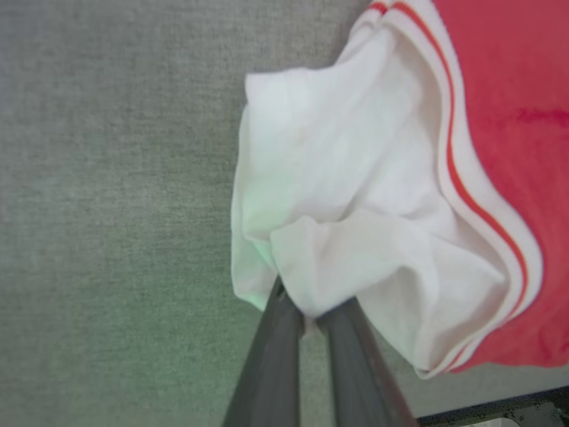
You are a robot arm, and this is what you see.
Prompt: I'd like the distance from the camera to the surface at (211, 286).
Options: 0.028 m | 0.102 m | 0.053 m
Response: 0.102 m

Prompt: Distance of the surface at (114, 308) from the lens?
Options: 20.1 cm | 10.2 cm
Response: 10.2 cm

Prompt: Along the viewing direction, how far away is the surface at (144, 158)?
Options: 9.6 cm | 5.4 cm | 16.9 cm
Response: 9.6 cm

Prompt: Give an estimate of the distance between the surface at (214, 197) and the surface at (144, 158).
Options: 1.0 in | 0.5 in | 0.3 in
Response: 1.0 in

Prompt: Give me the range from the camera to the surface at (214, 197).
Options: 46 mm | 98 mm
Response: 98 mm

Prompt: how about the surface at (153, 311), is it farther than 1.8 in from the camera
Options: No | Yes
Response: Yes

